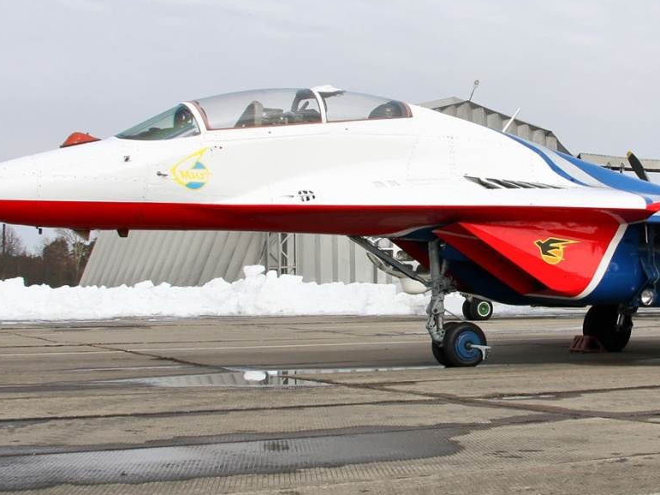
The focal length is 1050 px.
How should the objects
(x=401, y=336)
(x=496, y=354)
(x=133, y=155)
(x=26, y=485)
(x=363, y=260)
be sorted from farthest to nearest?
(x=363, y=260)
(x=401, y=336)
(x=496, y=354)
(x=133, y=155)
(x=26, y=485)

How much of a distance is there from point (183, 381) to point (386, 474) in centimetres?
530

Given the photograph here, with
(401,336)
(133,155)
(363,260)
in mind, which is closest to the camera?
(133,155)

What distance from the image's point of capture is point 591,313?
14009 millimetres

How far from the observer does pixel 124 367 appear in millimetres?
11894

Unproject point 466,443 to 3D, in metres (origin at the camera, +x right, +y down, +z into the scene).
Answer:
(0.78, 1.13, 6.03)

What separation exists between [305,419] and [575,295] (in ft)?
16.5

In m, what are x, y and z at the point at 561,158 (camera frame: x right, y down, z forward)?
(2.83, -1.08, 12.62)

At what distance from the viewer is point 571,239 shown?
37.6ft

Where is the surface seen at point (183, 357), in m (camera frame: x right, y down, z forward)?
(-1.75, 1.34, 13.26)

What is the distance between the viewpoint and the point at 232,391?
916 cm

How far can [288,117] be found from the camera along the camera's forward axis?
10.9 meters

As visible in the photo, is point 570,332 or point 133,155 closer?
point 133,155

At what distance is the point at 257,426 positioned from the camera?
699 centimetres

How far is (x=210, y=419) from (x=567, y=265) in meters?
5.24

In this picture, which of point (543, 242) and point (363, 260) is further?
point (363, 260)

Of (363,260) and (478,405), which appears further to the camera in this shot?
(363,260)

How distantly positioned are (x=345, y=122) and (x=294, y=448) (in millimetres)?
5660

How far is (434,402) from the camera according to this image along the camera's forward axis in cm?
807

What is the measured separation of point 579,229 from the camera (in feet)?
38.0

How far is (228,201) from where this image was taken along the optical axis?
10513 mm

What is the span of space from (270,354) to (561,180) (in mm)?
4333

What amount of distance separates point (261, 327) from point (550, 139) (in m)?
19.1
